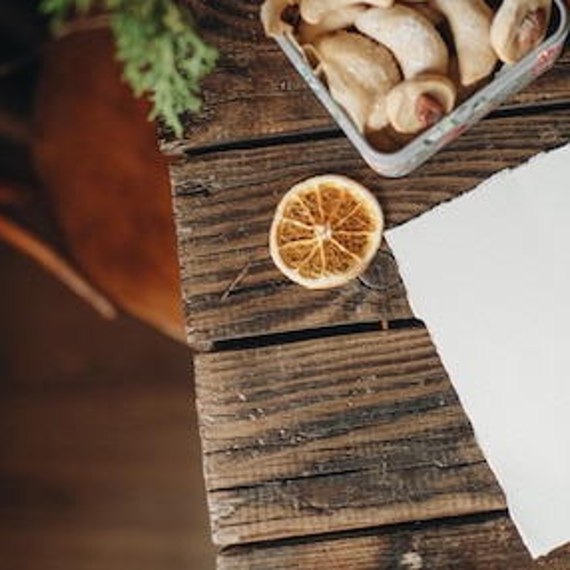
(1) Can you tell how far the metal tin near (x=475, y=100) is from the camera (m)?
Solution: About 0.820 metres from the camera.
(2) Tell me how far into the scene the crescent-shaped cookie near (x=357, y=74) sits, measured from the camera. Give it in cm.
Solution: Approximately 80.8 centimetres.
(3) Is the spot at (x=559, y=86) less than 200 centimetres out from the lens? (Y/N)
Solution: Y
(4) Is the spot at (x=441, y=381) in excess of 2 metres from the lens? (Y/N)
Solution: N
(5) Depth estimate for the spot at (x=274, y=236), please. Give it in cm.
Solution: It's 86.6 centimetres away.
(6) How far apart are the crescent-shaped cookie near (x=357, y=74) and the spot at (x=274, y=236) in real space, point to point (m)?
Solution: Roughly 0.117 metres in a straight line.
